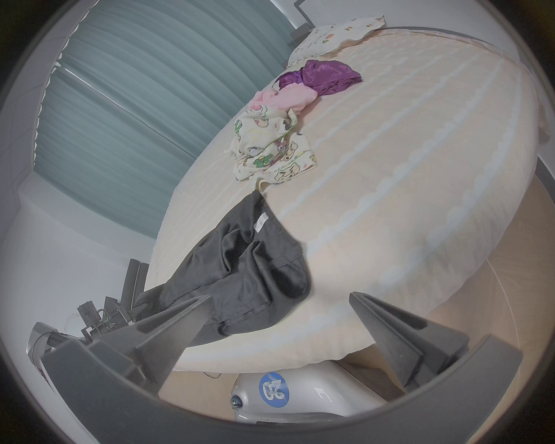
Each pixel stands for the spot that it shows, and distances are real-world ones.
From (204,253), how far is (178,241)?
14.02 inches

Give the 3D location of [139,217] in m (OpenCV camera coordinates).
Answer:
(-2.087, -0.069, 1.763)

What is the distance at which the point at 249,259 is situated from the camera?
0.627 ft

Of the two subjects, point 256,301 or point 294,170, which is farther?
point 294,170

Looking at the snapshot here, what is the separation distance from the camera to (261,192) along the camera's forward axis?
28.4 centimetres

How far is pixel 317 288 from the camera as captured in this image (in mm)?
147

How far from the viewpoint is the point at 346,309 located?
122 millimetres

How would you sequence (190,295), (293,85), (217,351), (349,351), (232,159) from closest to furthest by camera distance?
(349,351)
(217,351)
(190,295)
(293,85)
(232,159)

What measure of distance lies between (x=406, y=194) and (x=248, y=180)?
0.309m

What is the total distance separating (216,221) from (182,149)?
156.5cm

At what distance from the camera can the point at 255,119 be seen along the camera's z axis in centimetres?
25.9

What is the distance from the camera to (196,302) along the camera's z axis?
2.98 inches

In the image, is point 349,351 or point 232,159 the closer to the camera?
point 349,351

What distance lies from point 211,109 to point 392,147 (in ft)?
5.456

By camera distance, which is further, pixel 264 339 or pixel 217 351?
pixel 217 351

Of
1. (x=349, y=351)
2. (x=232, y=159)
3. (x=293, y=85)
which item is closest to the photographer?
(x=349, y=351)

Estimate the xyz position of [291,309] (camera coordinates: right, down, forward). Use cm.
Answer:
(1.5, 9.1, 14.4)

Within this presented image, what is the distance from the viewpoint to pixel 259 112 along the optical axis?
0.276m

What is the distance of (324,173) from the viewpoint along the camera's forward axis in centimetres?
20.9

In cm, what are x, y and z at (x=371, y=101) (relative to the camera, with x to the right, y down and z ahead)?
(17.8, -22.8, 20.4)

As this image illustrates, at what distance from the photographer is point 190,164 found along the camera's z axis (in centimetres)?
153.3

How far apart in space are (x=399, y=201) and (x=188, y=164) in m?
1.938

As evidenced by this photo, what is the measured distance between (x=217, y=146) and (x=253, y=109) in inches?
24.74
